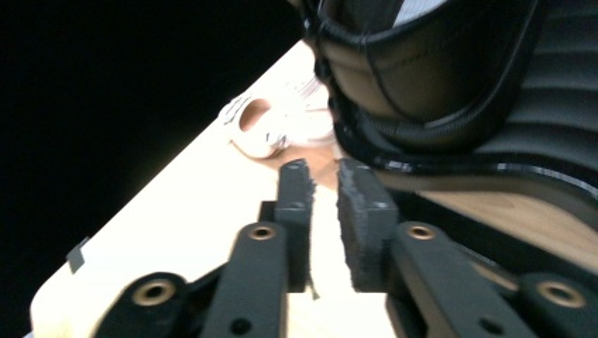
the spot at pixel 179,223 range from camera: 37.9 centimeters
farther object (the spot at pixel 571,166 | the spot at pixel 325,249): the spot at pixel 325,249
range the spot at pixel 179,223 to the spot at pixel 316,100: 23.8 centimeters
